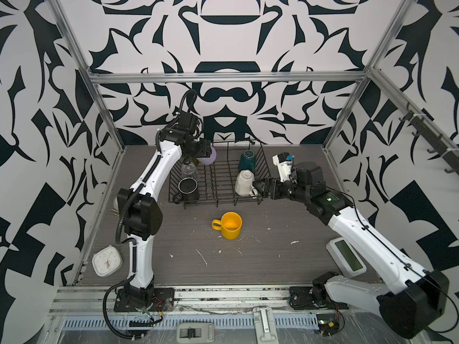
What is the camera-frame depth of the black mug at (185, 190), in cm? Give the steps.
True size ≈ 11.9 cm
Edges: (184, 177), (186, 203)
Apparent size = √((186 - 184)² + (203 - 177)²) = 26 px
Focal length ≈ 220 px
Depth = focal length × true size / apparent size = 220 × 11.9 / 26 = 100.7 cm
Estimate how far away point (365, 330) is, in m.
0.70
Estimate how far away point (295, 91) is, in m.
1.03
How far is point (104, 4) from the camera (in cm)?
75.9
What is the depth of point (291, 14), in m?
0.79
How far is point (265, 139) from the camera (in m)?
1.25
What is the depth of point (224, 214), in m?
0.86
